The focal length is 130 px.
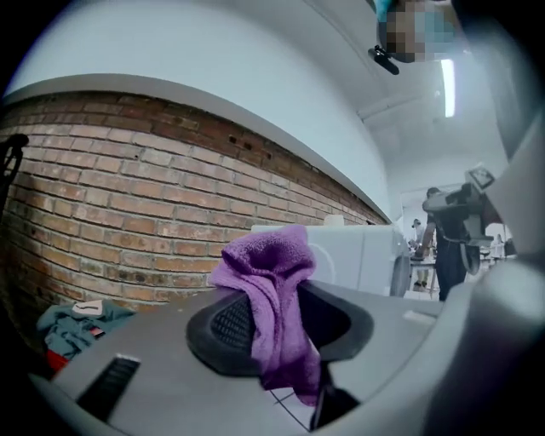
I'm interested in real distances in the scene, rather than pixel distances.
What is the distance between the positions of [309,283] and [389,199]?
3112mm

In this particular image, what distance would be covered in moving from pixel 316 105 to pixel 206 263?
3.637ft

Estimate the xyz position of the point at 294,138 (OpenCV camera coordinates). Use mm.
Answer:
(91, -364, 539)

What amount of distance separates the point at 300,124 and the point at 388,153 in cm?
323.0

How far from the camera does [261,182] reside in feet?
1.926

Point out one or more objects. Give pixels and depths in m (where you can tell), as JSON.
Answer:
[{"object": "cloth", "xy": [271, 289], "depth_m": 0.087}, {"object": "microwave", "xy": [358, 256]}]

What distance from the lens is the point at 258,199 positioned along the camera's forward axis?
0.572 meters

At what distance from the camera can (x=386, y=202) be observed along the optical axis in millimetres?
1789

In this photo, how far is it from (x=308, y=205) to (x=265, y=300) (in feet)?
2.391

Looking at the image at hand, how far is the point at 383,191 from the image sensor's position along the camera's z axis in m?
1.706

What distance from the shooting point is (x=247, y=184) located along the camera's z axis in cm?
54.5

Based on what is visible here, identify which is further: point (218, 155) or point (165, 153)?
point (218, 155)

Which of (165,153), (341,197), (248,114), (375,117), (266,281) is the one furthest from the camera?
(375,117)

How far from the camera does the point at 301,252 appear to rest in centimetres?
9.7

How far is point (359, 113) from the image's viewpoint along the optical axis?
4.569 ft

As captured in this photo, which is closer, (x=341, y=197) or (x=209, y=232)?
(x=209, y=232)

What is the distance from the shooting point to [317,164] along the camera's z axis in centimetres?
73.7

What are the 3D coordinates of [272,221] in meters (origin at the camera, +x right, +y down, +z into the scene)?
(-0.012, 0.023, 0.606)
